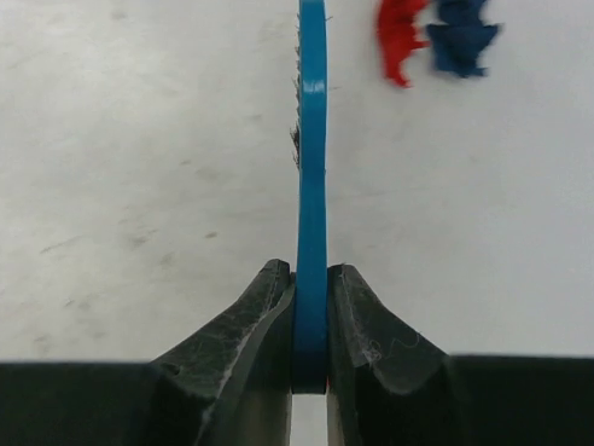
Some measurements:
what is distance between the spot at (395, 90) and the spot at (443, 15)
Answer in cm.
5.4 cm
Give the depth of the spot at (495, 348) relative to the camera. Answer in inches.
14.9 in
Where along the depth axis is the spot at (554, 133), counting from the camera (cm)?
35.7 cm
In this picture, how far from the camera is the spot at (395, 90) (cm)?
32.5 cm
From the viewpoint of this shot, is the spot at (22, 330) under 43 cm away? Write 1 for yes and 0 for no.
1
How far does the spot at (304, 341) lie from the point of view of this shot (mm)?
117 mm
